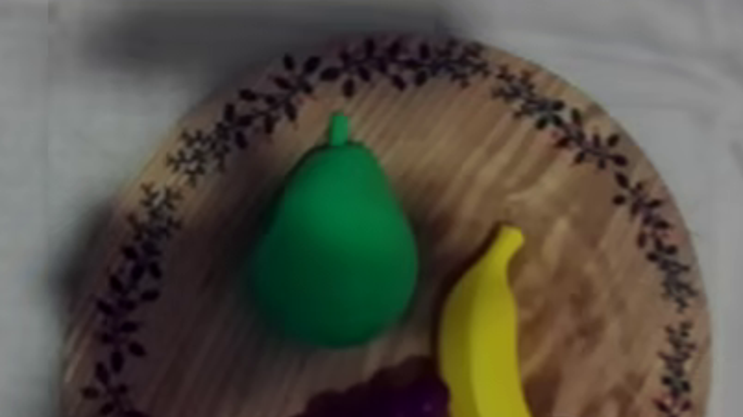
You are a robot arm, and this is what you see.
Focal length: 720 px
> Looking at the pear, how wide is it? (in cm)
~5.7 cm.
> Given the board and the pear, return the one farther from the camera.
The board.
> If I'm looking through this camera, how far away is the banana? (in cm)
~28.3 cm.
